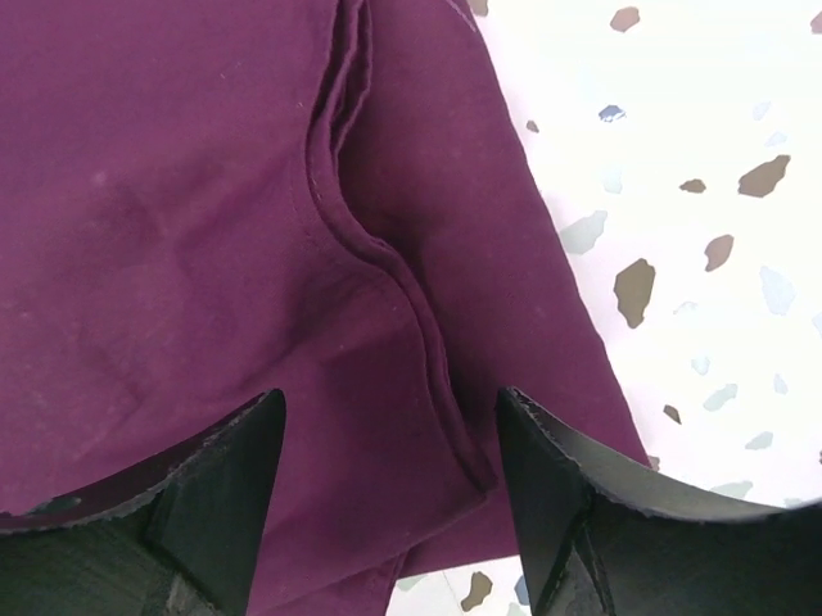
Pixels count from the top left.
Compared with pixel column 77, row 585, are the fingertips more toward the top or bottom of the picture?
Top

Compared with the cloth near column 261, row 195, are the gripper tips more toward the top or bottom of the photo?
Bottom

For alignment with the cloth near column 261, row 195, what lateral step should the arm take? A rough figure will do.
Left: 4 centimetres

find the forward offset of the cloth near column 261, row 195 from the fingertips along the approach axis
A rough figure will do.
4 centimetres

